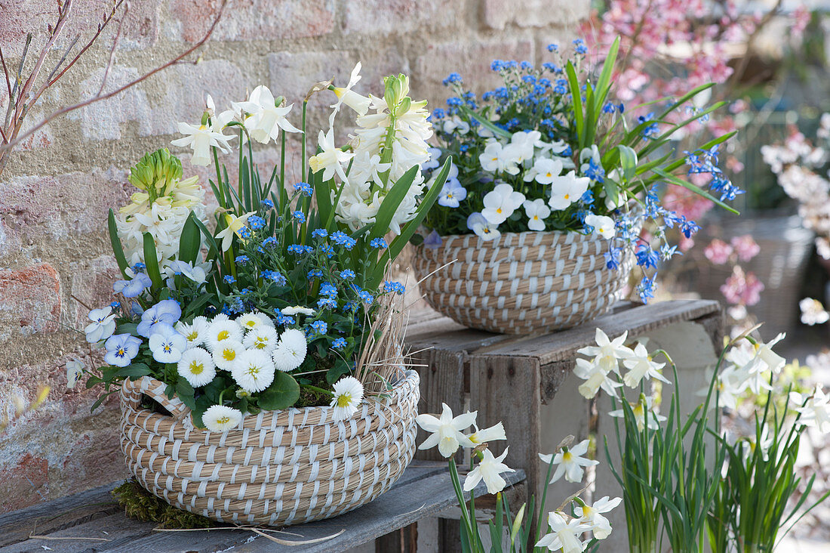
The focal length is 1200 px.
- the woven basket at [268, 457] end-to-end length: 290 mm
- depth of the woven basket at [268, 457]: 1199 mm
